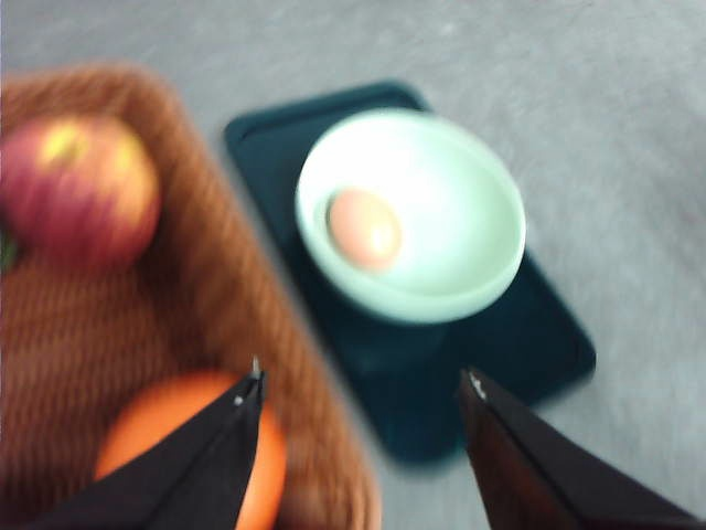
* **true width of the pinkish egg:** 5.6 centimetres
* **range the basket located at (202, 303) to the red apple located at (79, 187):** 8.4 centimetres
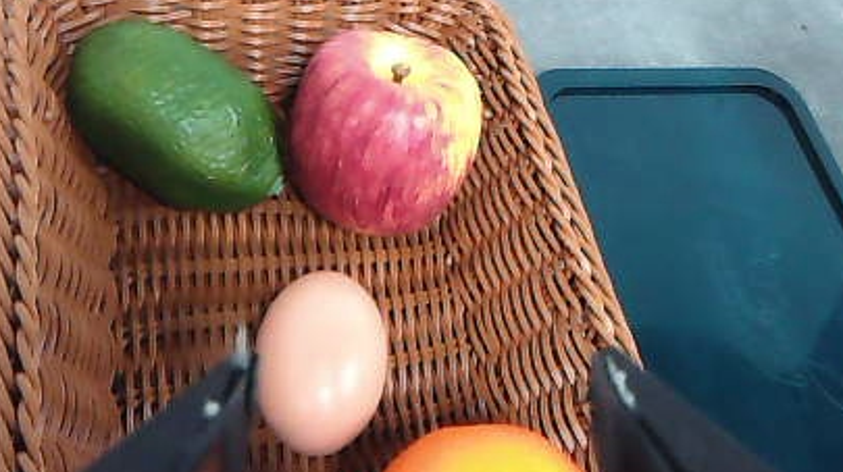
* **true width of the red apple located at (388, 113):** 6.6 centimetres
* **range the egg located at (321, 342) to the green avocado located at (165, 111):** 9.5 centimetres
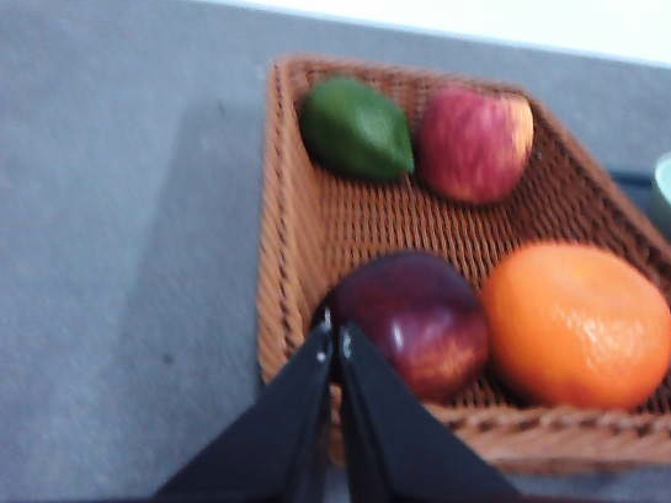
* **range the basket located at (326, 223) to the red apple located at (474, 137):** 10.1 centimetres
